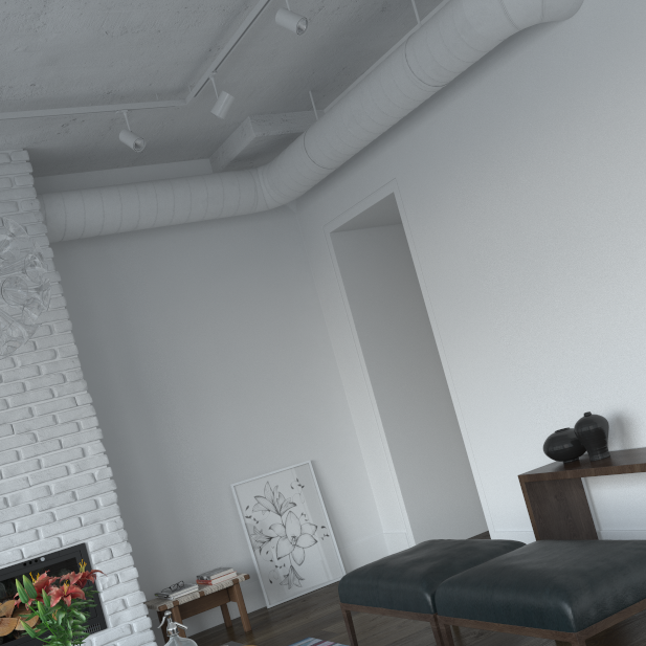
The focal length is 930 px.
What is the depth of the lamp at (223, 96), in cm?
507.8
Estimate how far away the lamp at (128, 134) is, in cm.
523.3
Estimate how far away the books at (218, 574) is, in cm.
600.5
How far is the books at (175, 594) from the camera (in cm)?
584.7
